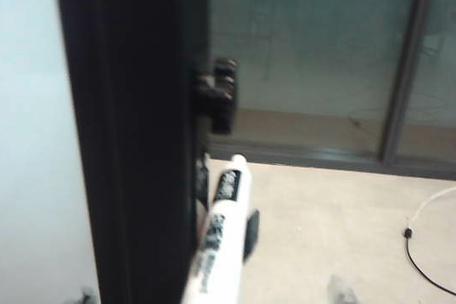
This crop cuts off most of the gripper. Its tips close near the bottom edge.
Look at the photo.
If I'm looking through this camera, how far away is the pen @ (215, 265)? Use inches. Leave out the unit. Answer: 4
